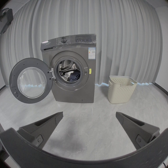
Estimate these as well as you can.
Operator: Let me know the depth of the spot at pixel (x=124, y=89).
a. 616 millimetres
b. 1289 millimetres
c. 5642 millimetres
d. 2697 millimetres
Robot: a.
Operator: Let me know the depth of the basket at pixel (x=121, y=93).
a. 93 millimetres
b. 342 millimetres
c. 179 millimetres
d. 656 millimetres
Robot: d.
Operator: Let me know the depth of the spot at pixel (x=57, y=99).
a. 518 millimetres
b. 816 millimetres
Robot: b.
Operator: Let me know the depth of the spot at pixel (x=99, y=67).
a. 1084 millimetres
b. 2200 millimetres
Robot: a.
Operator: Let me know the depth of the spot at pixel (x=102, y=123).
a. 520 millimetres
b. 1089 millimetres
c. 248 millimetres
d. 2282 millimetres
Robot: a.
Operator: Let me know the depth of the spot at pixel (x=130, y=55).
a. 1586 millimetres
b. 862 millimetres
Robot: b.
